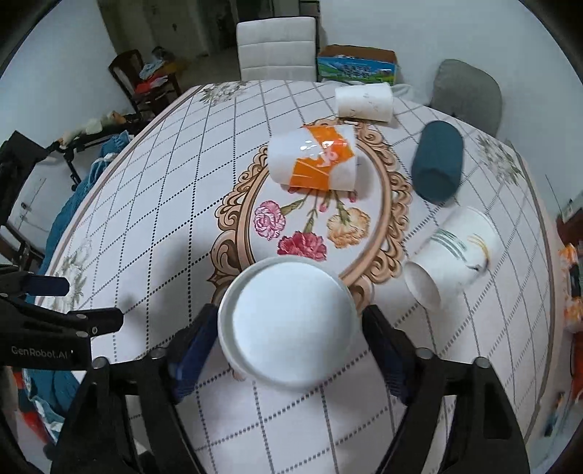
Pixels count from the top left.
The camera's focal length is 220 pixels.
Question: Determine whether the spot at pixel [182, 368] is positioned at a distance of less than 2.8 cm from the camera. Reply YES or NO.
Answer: NO

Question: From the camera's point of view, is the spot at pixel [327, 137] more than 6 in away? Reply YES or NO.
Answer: YES

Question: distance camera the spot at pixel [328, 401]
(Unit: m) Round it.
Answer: 0.15 m, roughly.

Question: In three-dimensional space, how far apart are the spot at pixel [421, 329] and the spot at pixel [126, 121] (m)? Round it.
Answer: 2.63 m

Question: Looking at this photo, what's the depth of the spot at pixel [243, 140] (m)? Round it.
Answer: Somewhere near 0.30 m.

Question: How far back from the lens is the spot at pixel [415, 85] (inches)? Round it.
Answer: 27 in from the camera.

